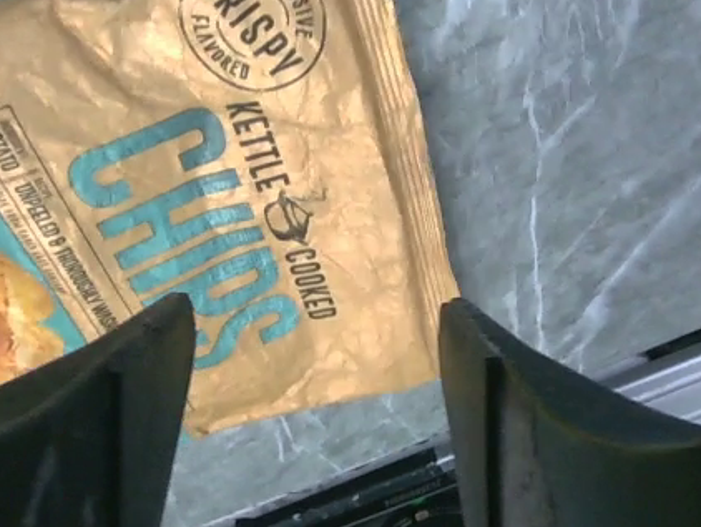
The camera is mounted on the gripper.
nearer the camera? point (210, 496) or point (416, 248)
point (416, 248)
Estimate the distance that separates point (123, 359) and the chips packet @ (181, 168). Use centimetres. Round it. Just the number.
13
Point (343, 226) vs point (123, 359): is the first one nearer the camera?
no
Find the distance between the chips packet @ (181, 168) and the camera. Use centimetres. Round it. Just the number.
23
Depth to point (263, 338), please. Use centimetres. Round it. Just the number.
28
